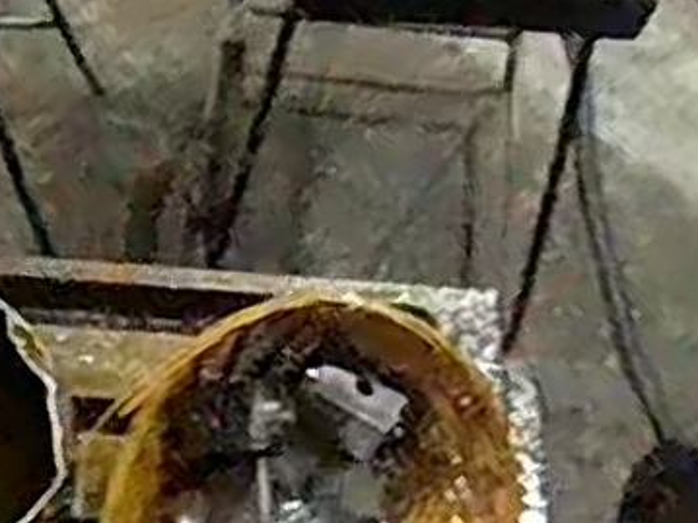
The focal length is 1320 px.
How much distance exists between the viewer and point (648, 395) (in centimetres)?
156.2

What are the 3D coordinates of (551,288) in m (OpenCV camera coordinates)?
(0.225, 0.031, 1.566)

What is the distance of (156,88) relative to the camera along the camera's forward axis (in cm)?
165.5

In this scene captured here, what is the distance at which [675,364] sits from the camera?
1.569 metres

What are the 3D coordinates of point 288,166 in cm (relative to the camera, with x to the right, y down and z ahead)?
(-7.3, -11.4, 158.9)

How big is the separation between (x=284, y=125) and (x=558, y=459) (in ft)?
1.607

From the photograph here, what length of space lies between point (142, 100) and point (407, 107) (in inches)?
12.88

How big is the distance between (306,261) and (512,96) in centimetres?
31.1

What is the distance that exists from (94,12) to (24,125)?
7.51 inches

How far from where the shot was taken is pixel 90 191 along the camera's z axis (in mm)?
1613

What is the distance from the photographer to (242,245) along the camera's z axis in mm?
1565

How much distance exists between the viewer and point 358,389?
464 millimetres

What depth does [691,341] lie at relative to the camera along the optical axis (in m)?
1.575

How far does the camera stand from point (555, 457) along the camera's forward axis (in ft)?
4.859

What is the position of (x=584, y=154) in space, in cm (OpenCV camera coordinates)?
(28.5, -13.3, 171.1)

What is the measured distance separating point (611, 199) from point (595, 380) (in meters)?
0.261

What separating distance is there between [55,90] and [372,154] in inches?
15.47

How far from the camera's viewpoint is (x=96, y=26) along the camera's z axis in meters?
1.649
